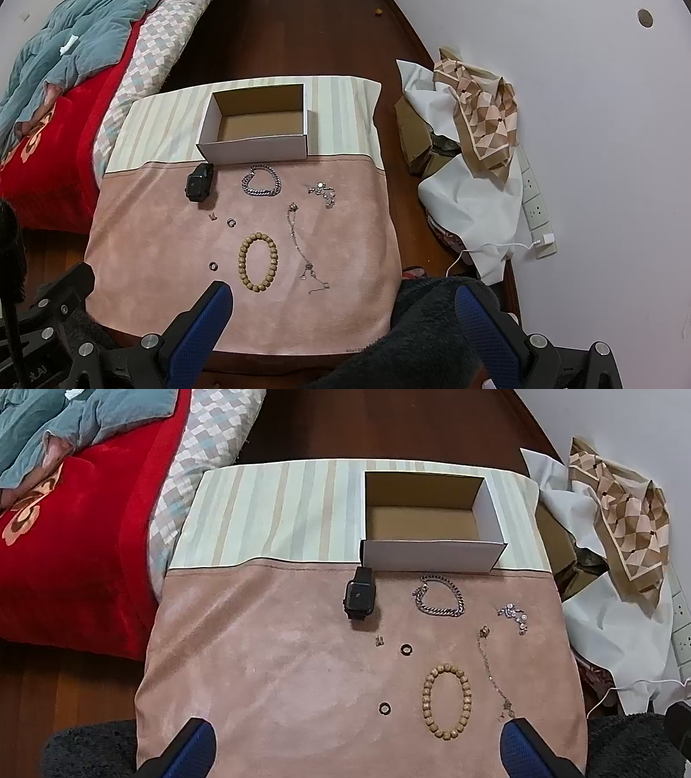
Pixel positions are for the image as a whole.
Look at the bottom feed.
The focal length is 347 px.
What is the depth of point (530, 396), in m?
1.185
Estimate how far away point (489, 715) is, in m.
0.378
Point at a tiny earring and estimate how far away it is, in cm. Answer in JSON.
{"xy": [380, 640], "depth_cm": 41.5}
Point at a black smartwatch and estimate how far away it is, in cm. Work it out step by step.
Position in the image: (360, 595)
Edge pixels: (357, 620), (363, 566)
Size in the image = √((363 − 357)² + (620 − 566)²) = 54 px
Physical size ≈ 6.7 cm
Distance from the camera = focal length × physical size ÷ size in the image = 347 × 6.7 ÷ 54 = 43.1 cm
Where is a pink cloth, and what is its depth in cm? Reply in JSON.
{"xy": [269, 687], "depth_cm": 39.4}
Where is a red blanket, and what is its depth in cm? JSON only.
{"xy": [71, 517], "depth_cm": 43.8}
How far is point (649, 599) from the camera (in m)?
0.641
